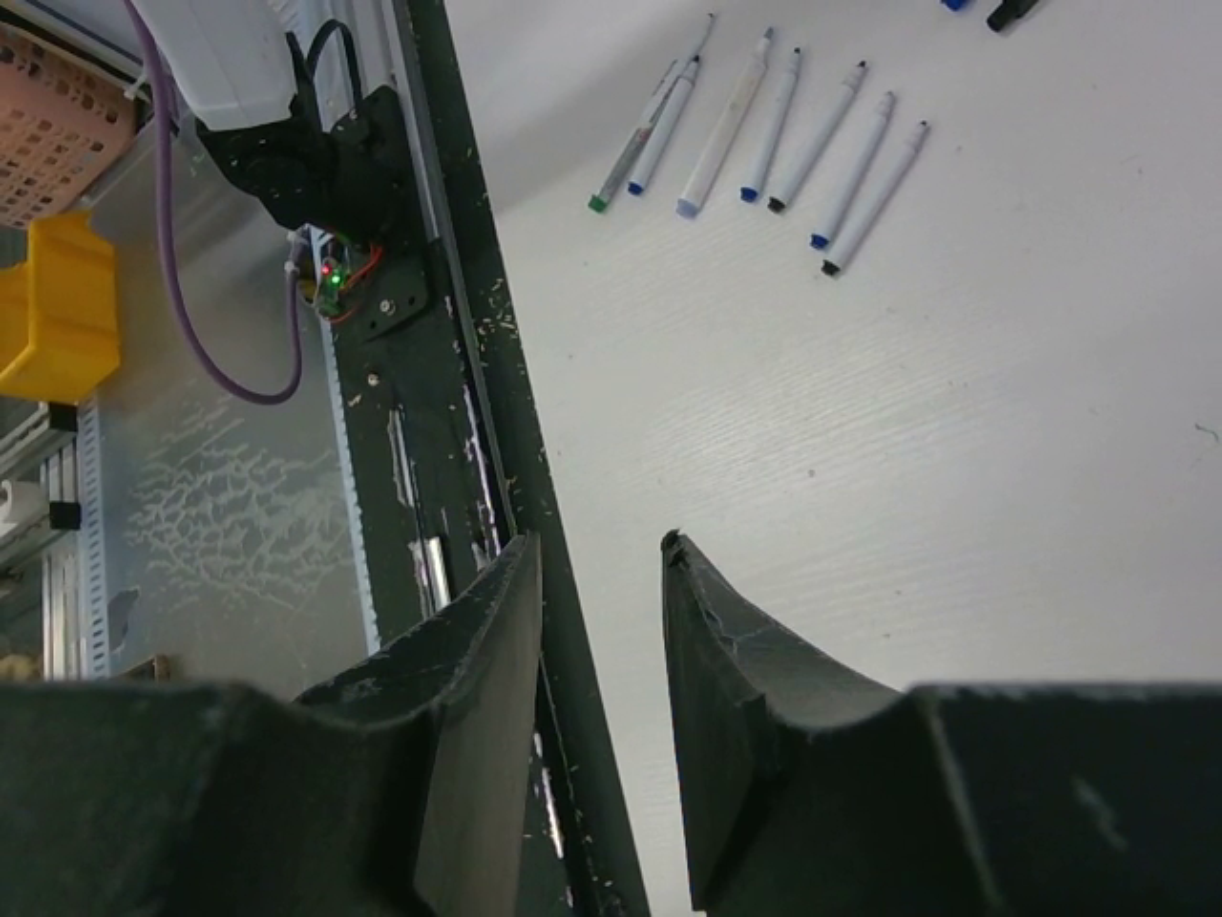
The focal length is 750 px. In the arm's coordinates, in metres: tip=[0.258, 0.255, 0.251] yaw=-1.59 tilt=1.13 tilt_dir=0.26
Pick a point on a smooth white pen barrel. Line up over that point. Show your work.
Smooth white pen barrel: pixel (787, 191)
Where the gripper would land: (856, 567)
Gap right in the image ≈ -0.024 m
Gap up in the image ≈ 0.197 m
Image right, in the arm's axes = (cos(yaw), sin(yaw)) = (cos(-1.59), sin(-1.59)) = (-0.019, -1.000)
Image up, in the arm's axes = (-sin(yaw), cos(yaw)) = (1.000, -0.019)
Move = gap right × image right + gap up × image up = -0.024 × (-0.019, -1.000) + 0.197 × (1.000, -0.019) = (0.197, 0.020) m
Goal = tip + move = (0.258, 0.255) + (0.197, 0.020) = (0.455, 0.275) m
Distance to move = √(0.197² + 0.020²) = 0.198 m
Lined up to begin with (within 0.02 m)? 0.198 ≥ 0.02, so no
